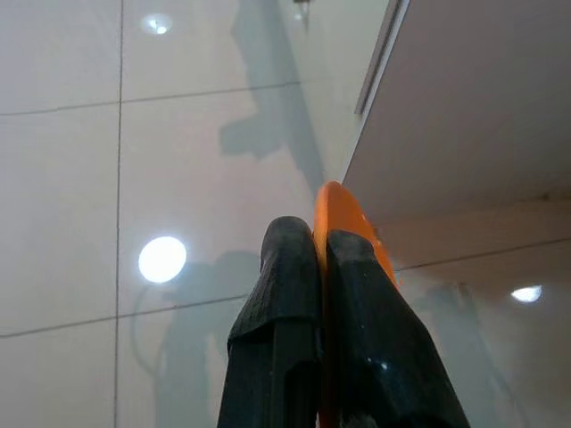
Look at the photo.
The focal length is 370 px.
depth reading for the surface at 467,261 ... 82.8 centimeters
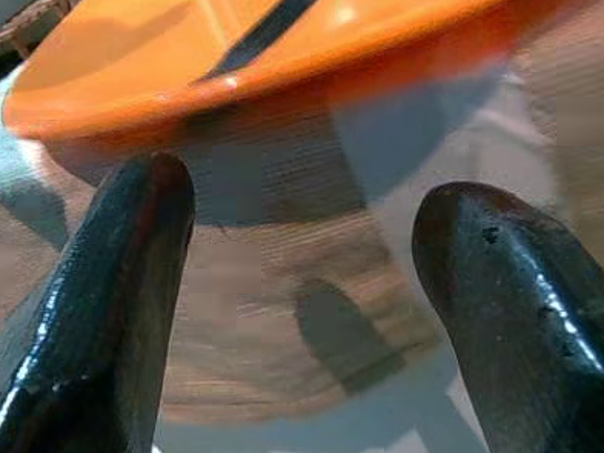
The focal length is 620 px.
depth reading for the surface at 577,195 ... 12.9 centimeters
